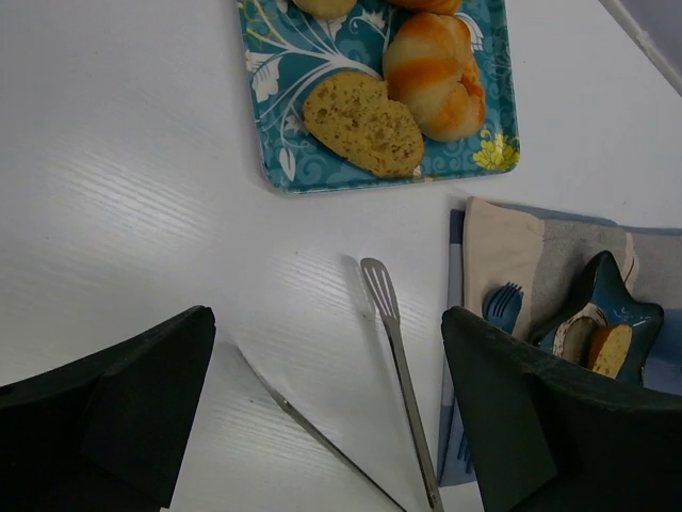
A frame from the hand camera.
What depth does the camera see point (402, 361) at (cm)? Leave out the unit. 37.3
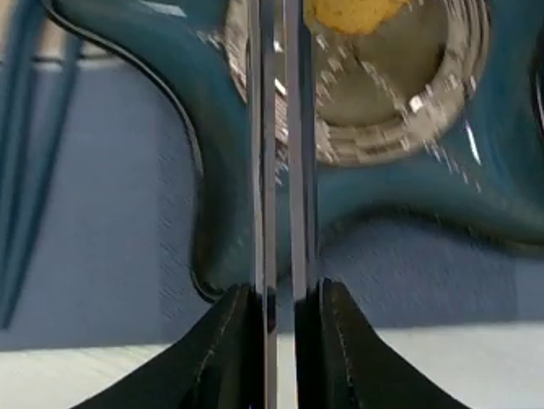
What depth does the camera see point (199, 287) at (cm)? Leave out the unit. 23.9
